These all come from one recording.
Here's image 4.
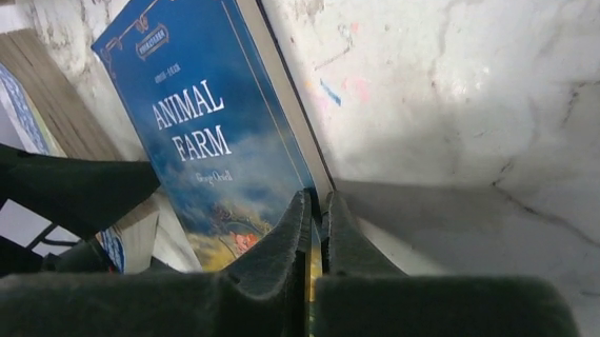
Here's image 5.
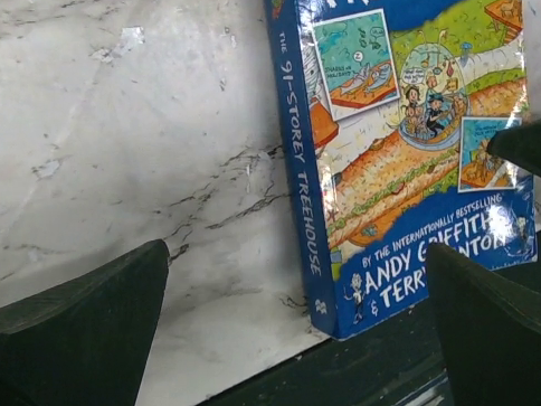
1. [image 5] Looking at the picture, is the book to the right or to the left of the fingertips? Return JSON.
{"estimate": "right"}
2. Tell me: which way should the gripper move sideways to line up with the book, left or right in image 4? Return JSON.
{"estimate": "left"}
